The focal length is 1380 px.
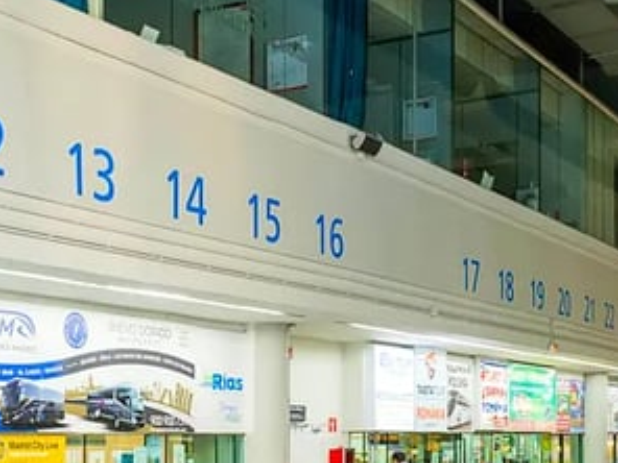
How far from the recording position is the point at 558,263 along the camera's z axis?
20.1m

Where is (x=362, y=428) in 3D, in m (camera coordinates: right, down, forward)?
(0.60, 2.24, 15.79)

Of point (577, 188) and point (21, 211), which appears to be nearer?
point (21, 211)

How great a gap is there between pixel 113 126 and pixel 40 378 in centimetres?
199

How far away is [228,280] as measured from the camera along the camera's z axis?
1137 centimetres

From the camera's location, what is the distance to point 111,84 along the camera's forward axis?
10126 millimetres

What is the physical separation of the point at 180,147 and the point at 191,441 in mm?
2893

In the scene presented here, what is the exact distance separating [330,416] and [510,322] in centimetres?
342

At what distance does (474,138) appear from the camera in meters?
17.3

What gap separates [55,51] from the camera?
9522mm

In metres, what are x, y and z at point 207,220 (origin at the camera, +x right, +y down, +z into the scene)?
(-0.82, -0.09, 11.20)

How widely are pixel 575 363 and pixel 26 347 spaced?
13.4m

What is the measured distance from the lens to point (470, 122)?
17172 millimetres

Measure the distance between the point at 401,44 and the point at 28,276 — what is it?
687cm

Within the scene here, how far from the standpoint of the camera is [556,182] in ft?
66.6

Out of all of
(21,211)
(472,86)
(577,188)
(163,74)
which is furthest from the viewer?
(577,188)

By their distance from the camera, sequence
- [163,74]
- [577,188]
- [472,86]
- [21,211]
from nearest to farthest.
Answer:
1. [21,211]
2. [163,74]
3. [472,86]
4. [577,188]

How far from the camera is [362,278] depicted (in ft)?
45.5

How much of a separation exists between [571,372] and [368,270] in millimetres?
10144

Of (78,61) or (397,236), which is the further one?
(397,236)

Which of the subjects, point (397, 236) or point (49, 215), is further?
point (397, 236)

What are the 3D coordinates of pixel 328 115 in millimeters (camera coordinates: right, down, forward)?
(184, -1116, 13498)

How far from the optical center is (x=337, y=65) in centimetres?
1375
